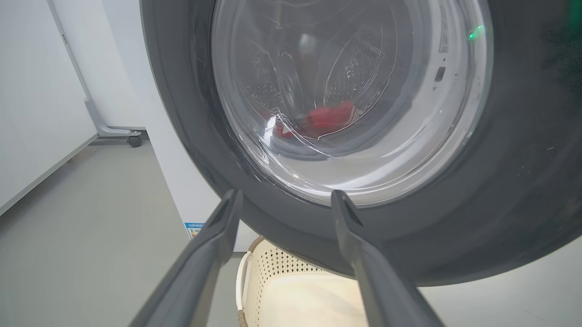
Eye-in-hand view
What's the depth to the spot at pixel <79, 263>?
42 centimeters
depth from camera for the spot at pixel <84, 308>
37 centimeters
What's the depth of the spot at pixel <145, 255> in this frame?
47 centimeters
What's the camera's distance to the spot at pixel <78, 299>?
38 centimeters
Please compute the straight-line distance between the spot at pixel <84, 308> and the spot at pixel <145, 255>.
13 centimeters
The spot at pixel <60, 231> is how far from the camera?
46 centimeters
